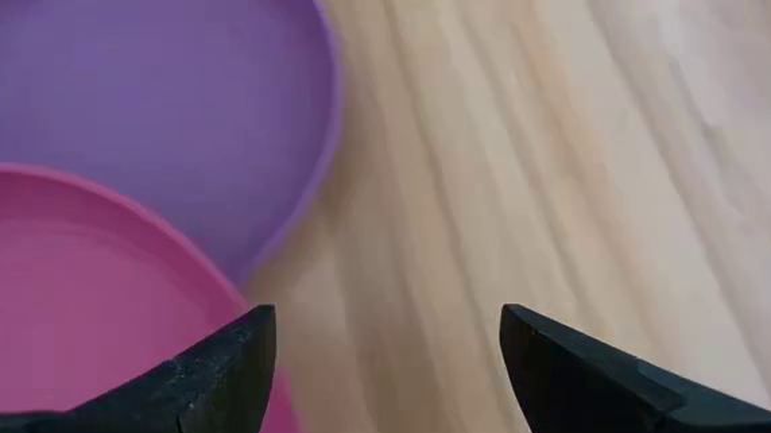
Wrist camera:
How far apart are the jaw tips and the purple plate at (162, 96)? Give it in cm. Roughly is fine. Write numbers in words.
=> Seventeen centimetres.
